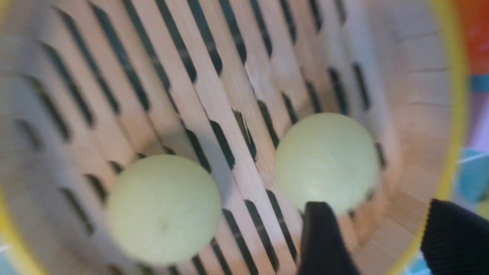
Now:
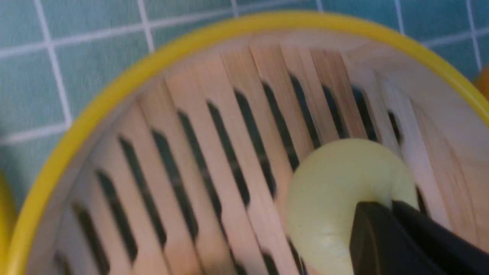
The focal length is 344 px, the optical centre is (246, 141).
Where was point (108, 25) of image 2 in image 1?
out of view
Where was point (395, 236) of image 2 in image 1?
on the gripper
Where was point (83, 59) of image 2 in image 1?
out of view
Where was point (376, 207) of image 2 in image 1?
on the gripper
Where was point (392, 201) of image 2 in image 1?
on the gripper
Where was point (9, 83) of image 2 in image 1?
out of view
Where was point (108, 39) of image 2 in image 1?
out of view
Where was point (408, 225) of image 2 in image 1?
on the gripper
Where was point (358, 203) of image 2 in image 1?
on the gripper
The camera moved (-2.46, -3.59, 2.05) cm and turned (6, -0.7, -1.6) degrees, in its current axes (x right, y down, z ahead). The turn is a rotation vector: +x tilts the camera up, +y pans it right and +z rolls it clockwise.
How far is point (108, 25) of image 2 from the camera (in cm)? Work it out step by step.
In image 1: out of view, so can't triangulate
Depth by eye ≈ 17.8 cm
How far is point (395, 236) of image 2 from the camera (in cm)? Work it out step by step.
In image 1: it moves with the camera, so can't triangulate
Depth by eye ≈ 9.4 cm
